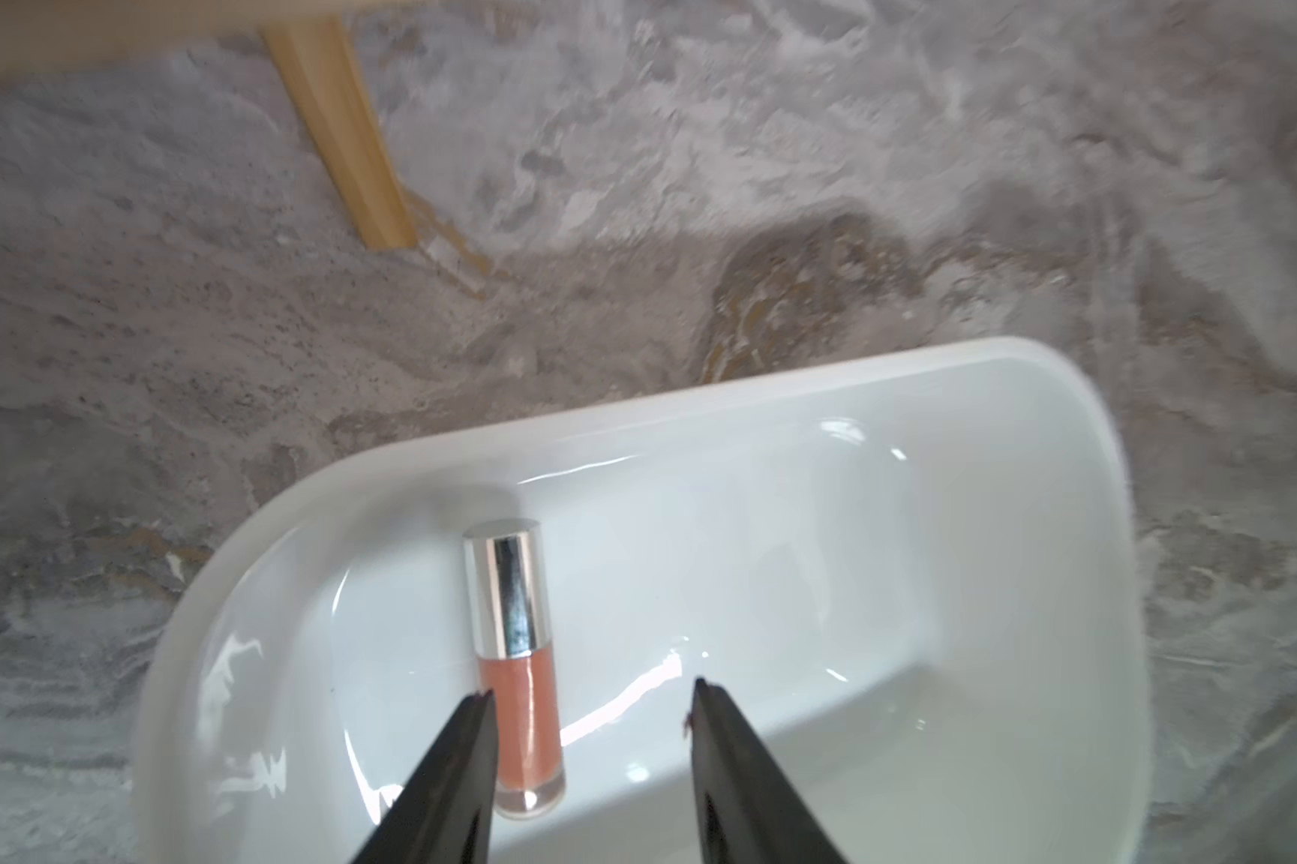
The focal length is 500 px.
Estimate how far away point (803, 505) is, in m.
0.18
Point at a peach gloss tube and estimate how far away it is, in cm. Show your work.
Position in the image: (513, 662)
Opposite edges: (480, 672), (553, 664)
Size in the image = sqrt((553 - 480)^2 + (672 - 664)^2) = 73 px
Actual size ≈ 1.9 cm
Depth = focal length * actual size / size in the image = 500 * 1.9 / 73 = 13.0 cm
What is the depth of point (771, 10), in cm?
18.0
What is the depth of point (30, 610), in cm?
12.2
